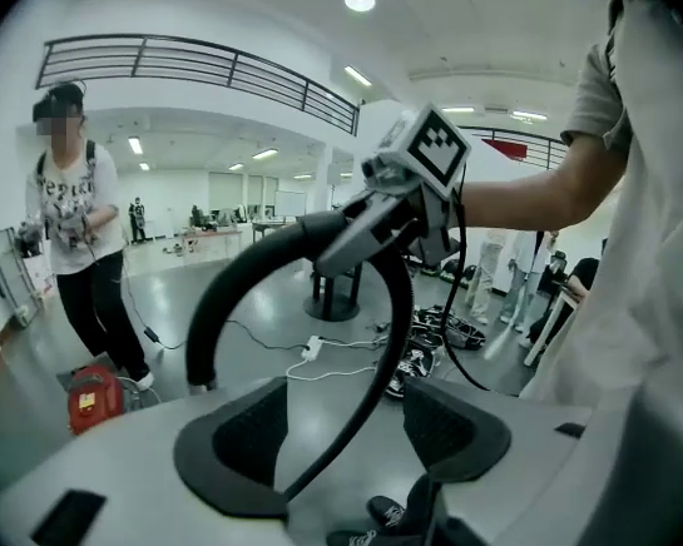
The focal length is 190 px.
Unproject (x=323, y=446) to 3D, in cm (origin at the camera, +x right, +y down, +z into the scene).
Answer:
(-8.5, 79.9, 67.7)

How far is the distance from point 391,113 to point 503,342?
16.088ft

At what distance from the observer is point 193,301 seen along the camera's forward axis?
173.5cm

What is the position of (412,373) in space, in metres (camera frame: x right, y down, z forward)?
(0.421, 0.590, 0.986)

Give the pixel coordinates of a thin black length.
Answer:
(351, 420)

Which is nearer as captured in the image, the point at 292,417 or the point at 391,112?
the point at 292,417

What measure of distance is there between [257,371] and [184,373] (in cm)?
49.1

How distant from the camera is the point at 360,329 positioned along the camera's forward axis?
1632 millimetres

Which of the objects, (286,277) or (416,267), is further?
(416,267)

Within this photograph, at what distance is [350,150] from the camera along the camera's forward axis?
14.571ft

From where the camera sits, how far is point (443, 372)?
1.182 m

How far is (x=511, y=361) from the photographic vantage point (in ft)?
4.213

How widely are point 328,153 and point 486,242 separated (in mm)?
3755

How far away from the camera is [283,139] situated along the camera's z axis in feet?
12.183

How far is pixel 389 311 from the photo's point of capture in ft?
6.622

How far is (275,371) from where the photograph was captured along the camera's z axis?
1.081 m

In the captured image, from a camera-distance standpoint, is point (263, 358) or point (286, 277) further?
point (286, 277)

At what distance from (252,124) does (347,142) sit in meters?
2.376
